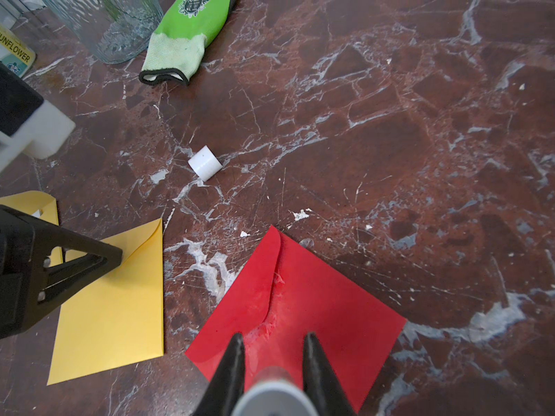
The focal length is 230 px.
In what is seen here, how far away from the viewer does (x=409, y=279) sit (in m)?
0.159

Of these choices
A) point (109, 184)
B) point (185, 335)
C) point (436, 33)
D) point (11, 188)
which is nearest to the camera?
point (185, 335)

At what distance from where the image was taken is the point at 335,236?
18.1 cm

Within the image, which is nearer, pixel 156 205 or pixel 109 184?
pixel 156 205

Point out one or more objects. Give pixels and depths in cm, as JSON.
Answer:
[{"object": "red envelope", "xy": [325, 305], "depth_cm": 16.3}, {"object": "glue stick", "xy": [273, 394], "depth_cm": 6.7}, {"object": "jar", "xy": [1, 51], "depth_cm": 37.4}, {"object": "white cap", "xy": [206, 163], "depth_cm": 21.0}]

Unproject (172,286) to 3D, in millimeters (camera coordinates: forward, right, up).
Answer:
(196, -89, -62)

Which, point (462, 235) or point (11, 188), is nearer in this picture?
point (462, 235)

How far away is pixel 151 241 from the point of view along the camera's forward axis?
21.6cm

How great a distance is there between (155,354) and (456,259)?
0.225 metres

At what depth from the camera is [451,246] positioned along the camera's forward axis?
16.1 cm

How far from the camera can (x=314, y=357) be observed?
3.01 inches

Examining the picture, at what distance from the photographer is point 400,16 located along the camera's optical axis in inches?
9.69

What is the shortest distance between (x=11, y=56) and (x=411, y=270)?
0.648 metres

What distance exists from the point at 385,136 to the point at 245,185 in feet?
0.421

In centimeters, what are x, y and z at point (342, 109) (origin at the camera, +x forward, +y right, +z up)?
(22.2, 6.1, 8.6)

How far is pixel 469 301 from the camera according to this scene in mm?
148

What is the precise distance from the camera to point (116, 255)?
8.04 inches

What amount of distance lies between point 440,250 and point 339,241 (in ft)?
0.216
